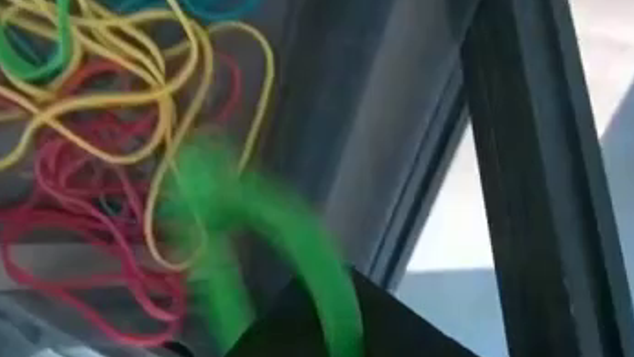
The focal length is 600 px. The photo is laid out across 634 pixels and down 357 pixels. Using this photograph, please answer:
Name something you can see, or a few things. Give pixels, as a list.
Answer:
- limp green band (277, 244)

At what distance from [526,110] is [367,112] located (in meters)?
0.107

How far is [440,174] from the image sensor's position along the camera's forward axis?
0.922ft

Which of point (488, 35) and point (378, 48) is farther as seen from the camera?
point (378, 48)

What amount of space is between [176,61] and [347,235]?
0.119 metres

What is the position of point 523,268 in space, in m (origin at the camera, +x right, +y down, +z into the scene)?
(0.047, 0.021, 0.142)

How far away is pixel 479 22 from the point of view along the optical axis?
0.503 ft

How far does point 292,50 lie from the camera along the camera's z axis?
8.97 inches

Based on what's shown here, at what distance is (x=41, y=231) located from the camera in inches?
8.79

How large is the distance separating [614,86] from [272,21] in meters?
0.208

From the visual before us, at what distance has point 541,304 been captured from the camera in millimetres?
138

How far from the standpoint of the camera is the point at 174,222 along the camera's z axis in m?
0.232

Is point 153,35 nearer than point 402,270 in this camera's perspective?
Yes

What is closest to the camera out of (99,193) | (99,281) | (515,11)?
(515,11)

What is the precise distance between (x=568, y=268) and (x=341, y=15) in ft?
0.418

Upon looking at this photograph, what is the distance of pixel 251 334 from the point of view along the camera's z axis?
75mm

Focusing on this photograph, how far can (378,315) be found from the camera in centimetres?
8.2

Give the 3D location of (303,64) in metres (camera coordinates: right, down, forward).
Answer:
(-0.006, -0.044, 0.231)
